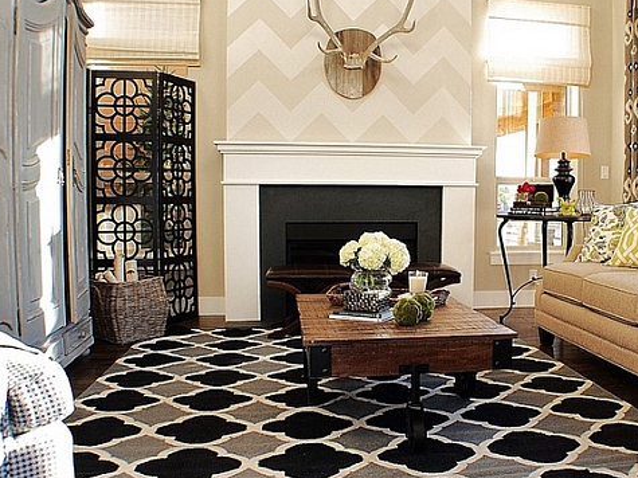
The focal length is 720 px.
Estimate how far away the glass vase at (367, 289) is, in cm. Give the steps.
Opposite edges: (344, 292), (391, 292)
Real size ~ 21.8 cm
Size in pixels = 391 - 344 = 47 px
Distance = focal length * real size / size in pixels = 720 * 21.8 / 47 = 334.0 cm
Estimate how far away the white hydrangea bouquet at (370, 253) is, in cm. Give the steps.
Opposite edges: (339, 250), (410, 258)
Real size ~ 33.0 cm
Size in pixels = sqrt((410 - 339)**2 + (258 - 250)**2) = 71 px
Distance = focal length * real size / size in pixels = 720 * 33.0 / 71 = 334.6 cm
